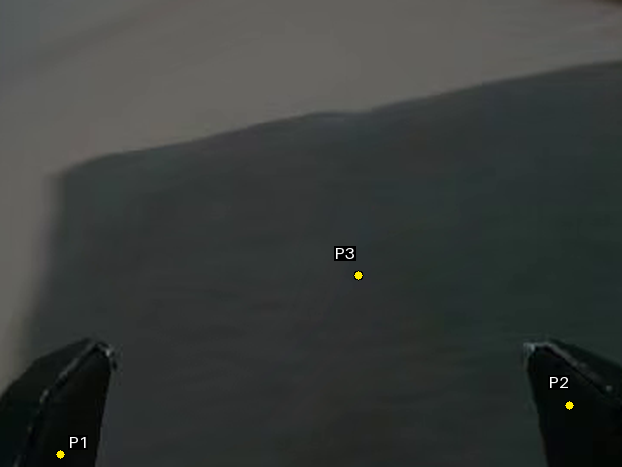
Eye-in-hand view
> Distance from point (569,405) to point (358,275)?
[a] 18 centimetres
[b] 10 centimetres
a
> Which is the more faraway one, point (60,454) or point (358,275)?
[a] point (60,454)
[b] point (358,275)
b
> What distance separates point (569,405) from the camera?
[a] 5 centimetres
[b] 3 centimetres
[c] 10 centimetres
c
